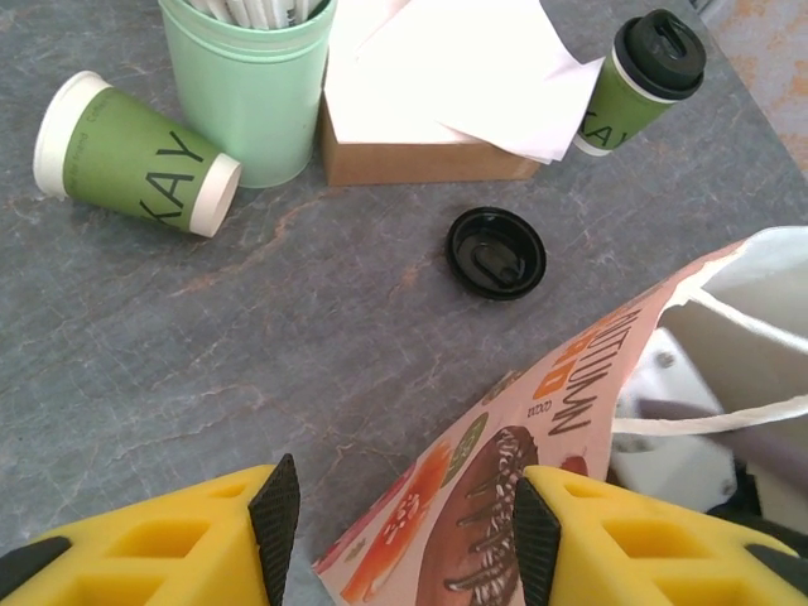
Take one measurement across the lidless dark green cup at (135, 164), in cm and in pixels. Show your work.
Actual size ≈ 7.3 cm
Opposite edges: (118, 211), (155, 111)
Apparent size = √((155 - 118)² + (211 - 111)²) = 107 px
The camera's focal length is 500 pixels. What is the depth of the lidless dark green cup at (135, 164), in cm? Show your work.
Depth = focal length · actual size / apparent size = 500 · 7.3 / 107 = 34.1 cm
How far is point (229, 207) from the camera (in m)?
0.402
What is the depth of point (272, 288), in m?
0.388
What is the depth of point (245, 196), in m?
0.410
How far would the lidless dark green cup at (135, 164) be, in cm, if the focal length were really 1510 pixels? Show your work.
Depth = focal length · actual size / apparent size = 1510 · 7.3 / 107 = 103.0 cm
